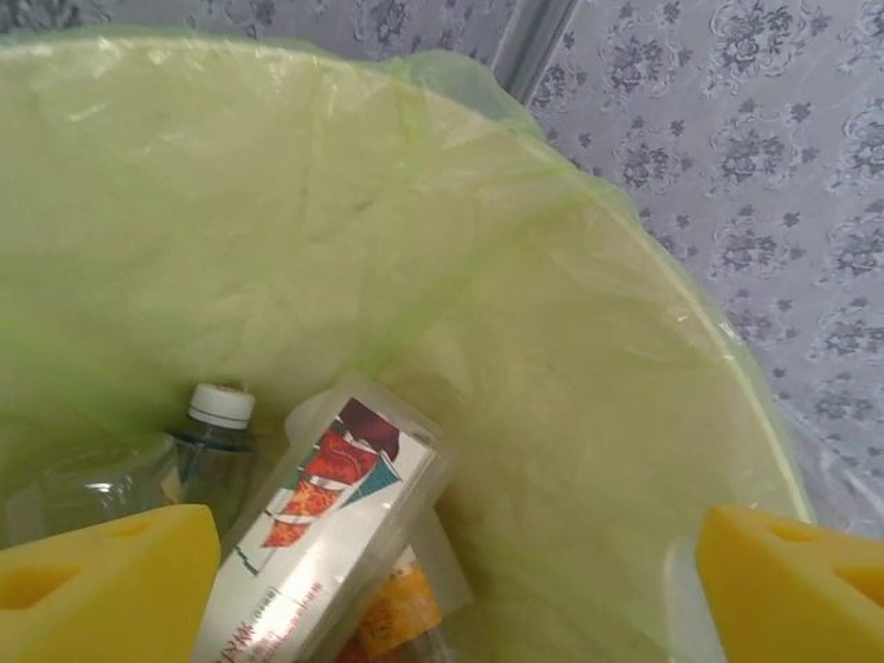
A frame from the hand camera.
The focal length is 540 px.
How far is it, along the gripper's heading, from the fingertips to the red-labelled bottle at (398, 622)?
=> 9.6 cm
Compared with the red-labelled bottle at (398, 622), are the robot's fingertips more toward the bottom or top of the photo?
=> top
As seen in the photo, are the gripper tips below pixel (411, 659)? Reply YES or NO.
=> NO
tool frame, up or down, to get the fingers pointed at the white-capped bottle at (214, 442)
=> down
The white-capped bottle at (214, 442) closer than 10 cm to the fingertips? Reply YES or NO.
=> NO
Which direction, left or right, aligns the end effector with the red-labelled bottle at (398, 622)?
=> left
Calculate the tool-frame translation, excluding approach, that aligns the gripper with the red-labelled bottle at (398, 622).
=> left: 2.5 cm and down: 15.4 cm
